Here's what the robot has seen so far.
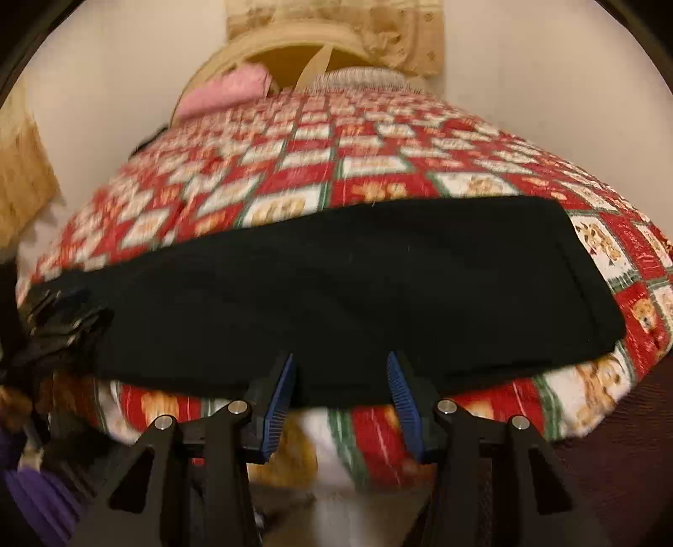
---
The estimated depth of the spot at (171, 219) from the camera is 32.8 cm.
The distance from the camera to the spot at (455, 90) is 130.5 cm.
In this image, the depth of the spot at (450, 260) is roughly 14.8 cm.
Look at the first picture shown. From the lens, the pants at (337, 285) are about 15.4 cm away.
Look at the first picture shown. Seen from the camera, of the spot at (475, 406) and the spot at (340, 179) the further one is the spot at (340, 179).
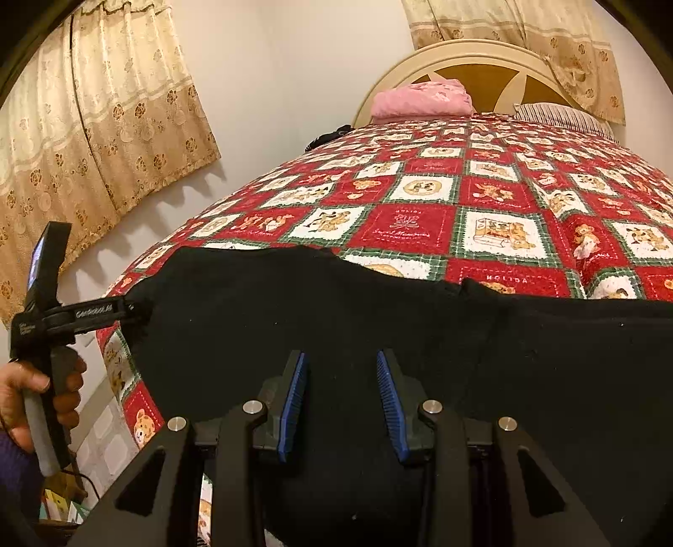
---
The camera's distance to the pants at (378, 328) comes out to 13.2 cm.
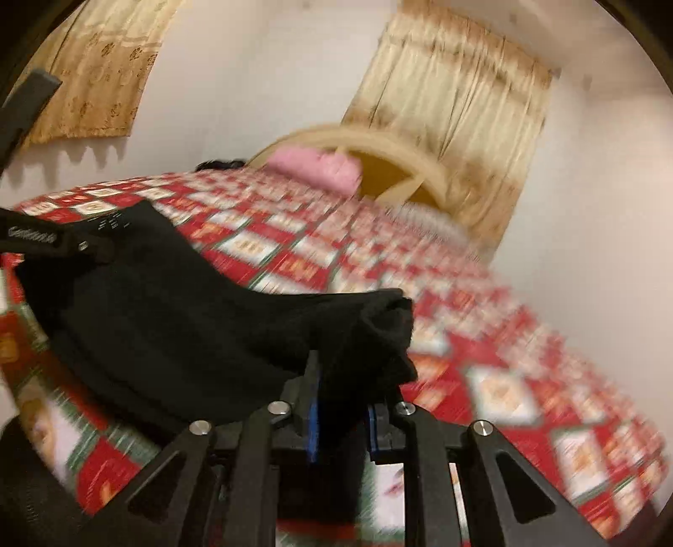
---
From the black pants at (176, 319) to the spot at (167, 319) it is 0.8 cm.
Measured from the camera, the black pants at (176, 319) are 15.4 cm away.
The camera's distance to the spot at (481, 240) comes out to 174.4 cm.
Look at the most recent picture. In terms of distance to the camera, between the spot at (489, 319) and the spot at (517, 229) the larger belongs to the spot at (517, 229).
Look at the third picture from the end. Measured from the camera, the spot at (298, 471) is 10.2 cm away.
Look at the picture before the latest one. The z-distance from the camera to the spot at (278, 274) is 18.8 cm.
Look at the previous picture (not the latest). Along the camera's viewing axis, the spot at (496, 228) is 19.8 cm out.
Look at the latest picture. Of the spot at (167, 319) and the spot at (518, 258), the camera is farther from the spot at (518, 258).
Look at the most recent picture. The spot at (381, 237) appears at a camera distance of 84.7 cm.
